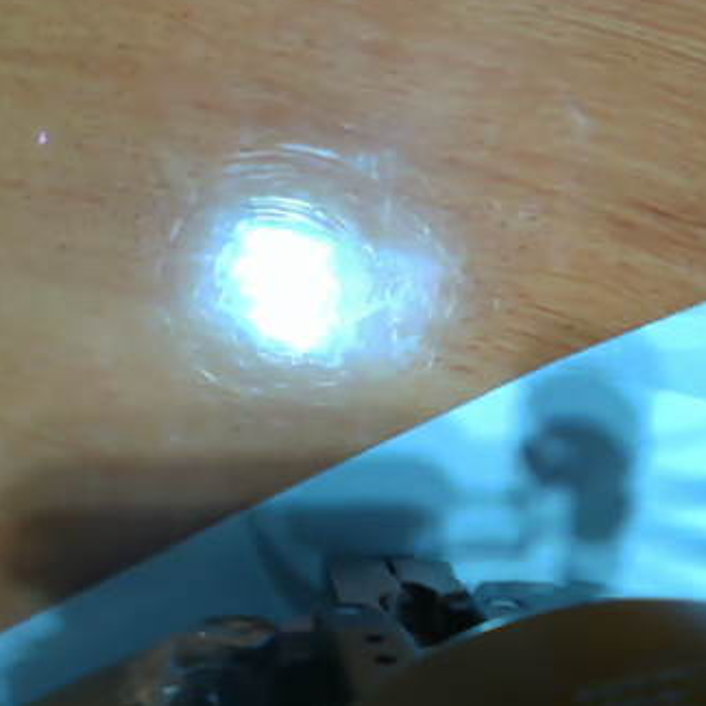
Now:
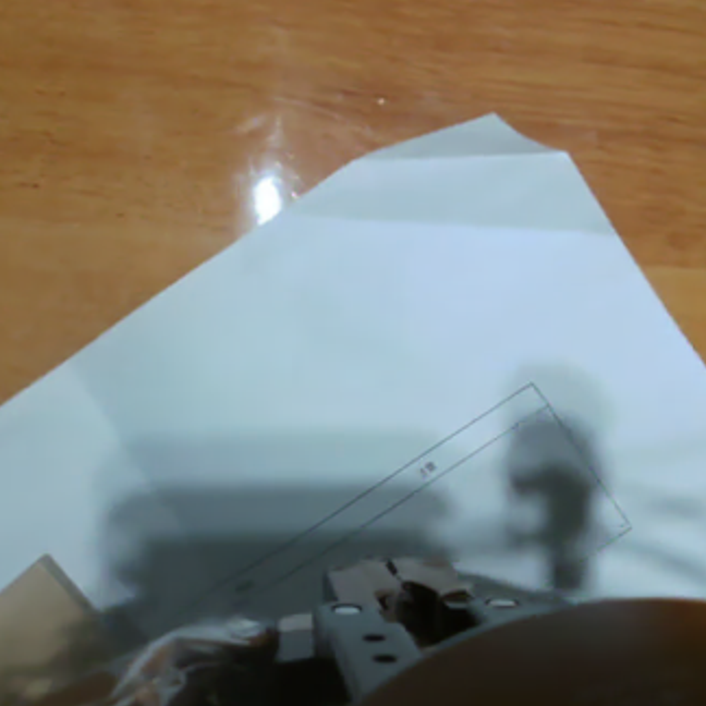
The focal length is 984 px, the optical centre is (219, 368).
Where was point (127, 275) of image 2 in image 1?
[326, 412]
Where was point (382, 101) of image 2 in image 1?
[702, 232]
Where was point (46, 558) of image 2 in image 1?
out of view
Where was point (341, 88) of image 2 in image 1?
[650, 206]
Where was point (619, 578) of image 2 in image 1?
out of view
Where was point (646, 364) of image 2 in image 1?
out of view
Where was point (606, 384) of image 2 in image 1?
out of view
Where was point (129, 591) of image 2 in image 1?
out of view
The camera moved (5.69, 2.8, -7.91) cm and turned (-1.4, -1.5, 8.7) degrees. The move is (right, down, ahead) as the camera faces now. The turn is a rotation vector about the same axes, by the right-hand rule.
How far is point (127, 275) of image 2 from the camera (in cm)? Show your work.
Match in image 1: (326, 412)
Lens distortion: small
With the camera's turn undone = (326, 412) rotated by (1.4, 1.5, -8.7) degrees = (356, 369)
Disparity in x = 356 - 127 = 229 px
Pixels from centre = 356 - 219 = 137 px
Depth = (focal length * move right - pixels from centre * move ahead) / disparity = (984 * 5.69 - 137 * (-7.91)) / 229 = (5598.96 - (-1083.67)) / 229 = 6682.63 / 229 = 29.2 cm
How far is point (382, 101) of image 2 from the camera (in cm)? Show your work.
Match in image 1: (702, 232)
Lens distortion: small
With the camera's turn undone = (702, 232) rotated by (1.4, 1.5, -8.7) degrees = (708, 131)
Disparity in x = 708 - 382 = 326 px
Pixels from centre = 708 - 219 = 489 px
Depth = (focal length * move right - pixels from centre * move ahead) / disparity = (984 * 5.69 - 489 * (-7.91)) / 326 = (5598.96 - (-3867.99)) / 326 = 9466.95 / 326 = 29.0 cm
